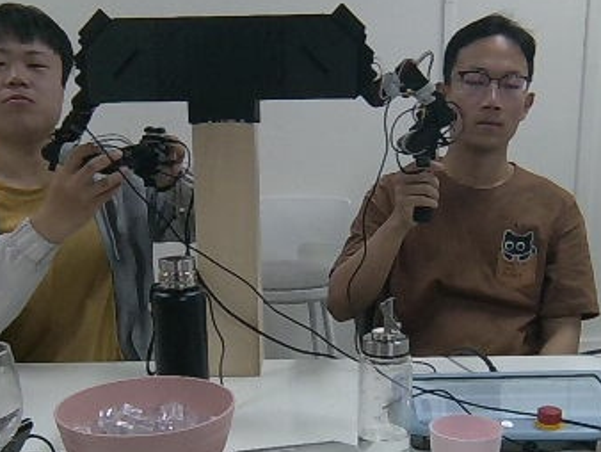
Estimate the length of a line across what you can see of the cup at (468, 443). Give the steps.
Physical size: about 6.9 cm
Edge pixels: (431, 443), (500, 443)
Size in pixels = 500 - 431 = 69 px
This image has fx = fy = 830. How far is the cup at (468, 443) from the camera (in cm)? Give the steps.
Depth = focal length * physical size / size in pixels = 830 * 6.9 / 69 = 83.0 cm
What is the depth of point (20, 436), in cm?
95.3
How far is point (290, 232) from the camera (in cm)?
251.8
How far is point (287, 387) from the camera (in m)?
1.256
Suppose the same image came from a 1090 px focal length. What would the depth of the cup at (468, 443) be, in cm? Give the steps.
Depth = focal length * physical size / size in pixels = 1090 * 6.9 / 69 = 109.0 cm
